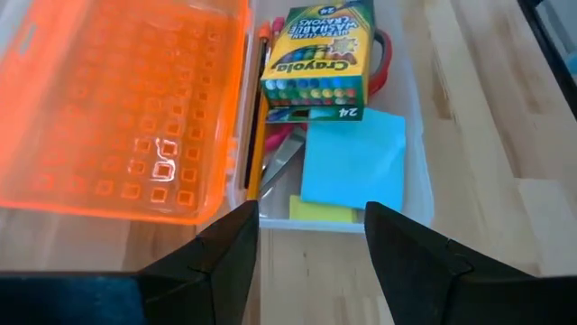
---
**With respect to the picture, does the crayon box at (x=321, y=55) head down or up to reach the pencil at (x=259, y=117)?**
Down.

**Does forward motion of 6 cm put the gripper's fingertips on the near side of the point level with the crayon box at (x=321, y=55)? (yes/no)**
Yes.

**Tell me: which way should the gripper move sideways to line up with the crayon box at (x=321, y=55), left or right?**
Right.

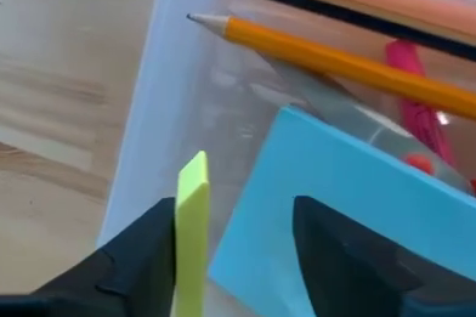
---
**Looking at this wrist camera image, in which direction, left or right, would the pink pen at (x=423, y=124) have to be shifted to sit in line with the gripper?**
Left.

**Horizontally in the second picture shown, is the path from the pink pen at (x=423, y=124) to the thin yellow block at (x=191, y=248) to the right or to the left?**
Left.

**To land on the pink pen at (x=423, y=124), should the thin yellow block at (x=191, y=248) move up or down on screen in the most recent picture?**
Up.

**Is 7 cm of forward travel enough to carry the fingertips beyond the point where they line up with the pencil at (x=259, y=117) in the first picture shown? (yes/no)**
No.

